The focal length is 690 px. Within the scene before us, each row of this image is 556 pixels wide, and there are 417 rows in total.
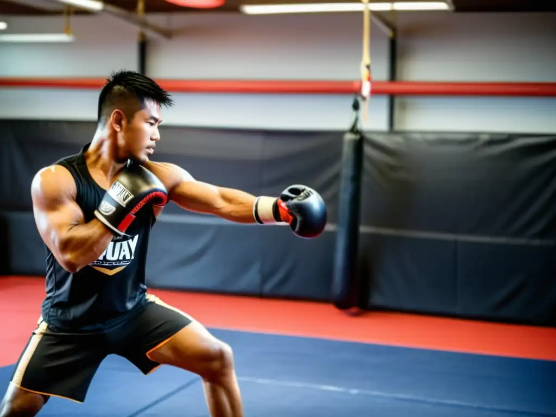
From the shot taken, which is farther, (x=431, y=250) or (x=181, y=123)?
(x=181, y=123)

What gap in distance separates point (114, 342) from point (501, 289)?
3973 mm

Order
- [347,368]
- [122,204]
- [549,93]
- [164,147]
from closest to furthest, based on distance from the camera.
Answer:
[122,204] → [347,368] → [549,93] → [164,147]

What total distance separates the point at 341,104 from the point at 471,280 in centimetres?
202

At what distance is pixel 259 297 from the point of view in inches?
249

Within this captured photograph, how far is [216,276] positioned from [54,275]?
3983mm

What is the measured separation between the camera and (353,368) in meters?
4.02

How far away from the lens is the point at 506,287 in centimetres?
558

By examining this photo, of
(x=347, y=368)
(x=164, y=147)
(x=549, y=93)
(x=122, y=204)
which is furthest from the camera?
(x=164, y=147)

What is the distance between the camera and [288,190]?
2.53 m

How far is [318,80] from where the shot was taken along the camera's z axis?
6.50 m

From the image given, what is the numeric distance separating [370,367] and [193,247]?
2.82m

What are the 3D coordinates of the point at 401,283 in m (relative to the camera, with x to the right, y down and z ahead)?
(1.05, 0.64, 5.84)

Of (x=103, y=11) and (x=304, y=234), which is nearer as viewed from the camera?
(x=304, y=234)

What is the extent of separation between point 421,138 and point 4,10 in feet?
15.0

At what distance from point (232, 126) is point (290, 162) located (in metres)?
0.82

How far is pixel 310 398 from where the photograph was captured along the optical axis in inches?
136

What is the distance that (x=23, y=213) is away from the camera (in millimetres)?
7000

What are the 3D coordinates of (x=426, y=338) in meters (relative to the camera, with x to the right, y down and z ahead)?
(1.07, 0.94, 4.96)

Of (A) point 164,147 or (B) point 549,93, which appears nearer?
(B) point 549,93

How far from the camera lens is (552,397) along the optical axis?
355 centimetres

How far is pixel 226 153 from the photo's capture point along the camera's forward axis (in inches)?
252

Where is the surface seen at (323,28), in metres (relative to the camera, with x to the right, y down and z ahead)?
(0.43, -1.70, 6.52)
